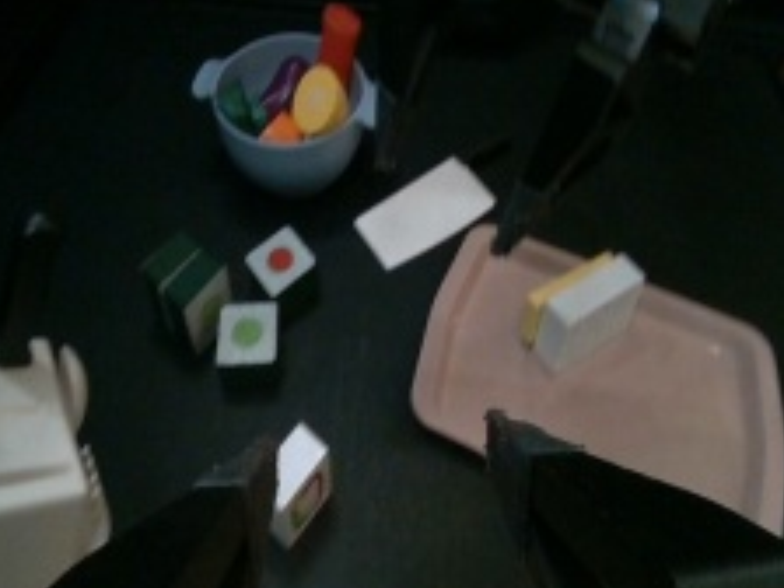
How long is the white card near (425,215) physically? [mm]
Answer:
101 mm
Grasp planning: width of the white card near (425,215)? [mm]
Answer:
47 mm
Could you estimate how far the white card near (425,215) is from the camera? [mm]
Answer:
420 mm
